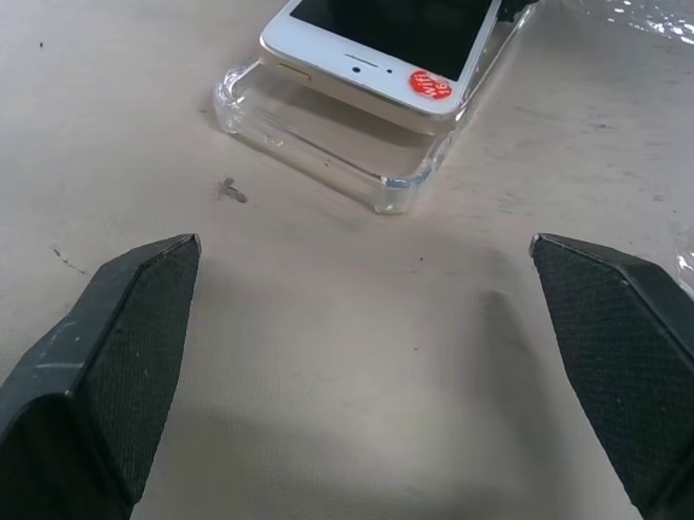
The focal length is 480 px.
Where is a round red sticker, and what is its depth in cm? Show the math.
Location: (438, 90)
Edges: (411, 77), (450, 95)
Size in the image = √((450 - 411)² + (95 - 77)²) = 43 px
Physical size ≈ 1.1 cm
Depth = focal length · physical size / size in the image = 480 · 1.1 / 43 = 12.3 cm
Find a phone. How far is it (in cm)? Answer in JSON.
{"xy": [385, 33], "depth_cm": 13.1}
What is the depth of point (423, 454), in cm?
8.4
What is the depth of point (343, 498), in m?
0.078
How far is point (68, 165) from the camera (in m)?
0.109
